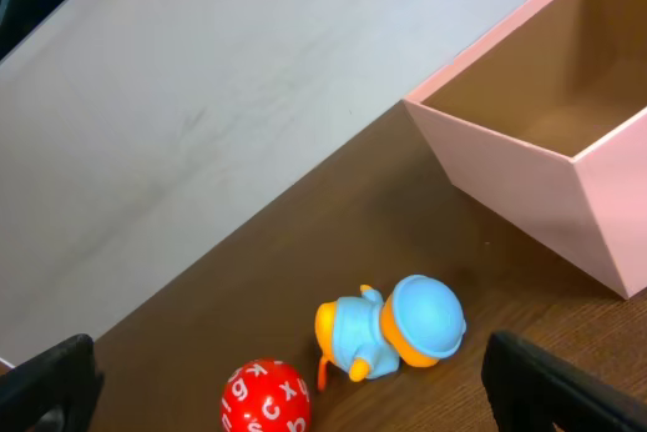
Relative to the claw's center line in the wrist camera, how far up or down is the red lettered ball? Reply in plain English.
0.155 metres down in the wrist view.
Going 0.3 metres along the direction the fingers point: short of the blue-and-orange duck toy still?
no
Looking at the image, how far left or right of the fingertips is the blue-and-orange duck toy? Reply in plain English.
From here, 0.065 metres to the right.
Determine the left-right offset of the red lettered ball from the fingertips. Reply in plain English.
Just about 0.018 metres to the left.
